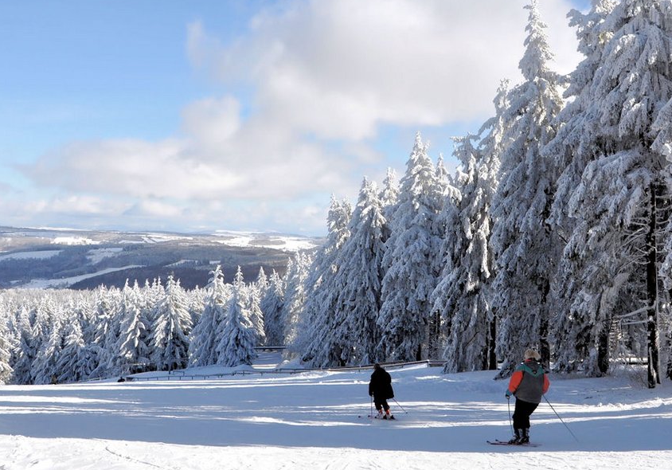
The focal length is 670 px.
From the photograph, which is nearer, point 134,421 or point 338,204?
point 134,421

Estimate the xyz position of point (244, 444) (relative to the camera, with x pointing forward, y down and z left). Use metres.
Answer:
(13.58, 4.03, 1.77)

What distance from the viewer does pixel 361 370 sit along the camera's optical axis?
1352 inches

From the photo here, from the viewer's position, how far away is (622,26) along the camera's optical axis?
2036 cm

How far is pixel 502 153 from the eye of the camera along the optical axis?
29330 mm

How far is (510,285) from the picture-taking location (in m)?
25.2

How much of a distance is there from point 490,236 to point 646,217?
7.44 m

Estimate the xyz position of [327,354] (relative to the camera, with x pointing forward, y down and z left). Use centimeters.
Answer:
(4457, 769, 49)

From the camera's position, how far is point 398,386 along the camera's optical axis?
26204 mm

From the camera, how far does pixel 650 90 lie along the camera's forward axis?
19.4 meters

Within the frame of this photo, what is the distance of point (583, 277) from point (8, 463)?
53.7 ft

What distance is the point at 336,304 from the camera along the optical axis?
4478 centimetres

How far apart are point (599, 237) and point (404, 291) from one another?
19.8 meters

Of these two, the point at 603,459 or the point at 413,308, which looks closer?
the point at 603,459

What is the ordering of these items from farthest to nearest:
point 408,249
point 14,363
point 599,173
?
point 14,363 > point 408,249 > point 599,173

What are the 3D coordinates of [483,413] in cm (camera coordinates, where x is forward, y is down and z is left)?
(1776, 456, -385)

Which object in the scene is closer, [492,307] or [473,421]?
[473,421]

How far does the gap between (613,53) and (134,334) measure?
194 ft

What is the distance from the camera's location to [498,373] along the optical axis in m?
25.5

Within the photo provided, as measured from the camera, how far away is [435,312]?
1359 inches

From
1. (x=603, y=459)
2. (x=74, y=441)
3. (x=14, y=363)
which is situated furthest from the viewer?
(x=14, y=363)

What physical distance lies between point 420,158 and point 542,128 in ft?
48.7

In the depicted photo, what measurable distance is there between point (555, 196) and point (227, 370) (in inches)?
1373
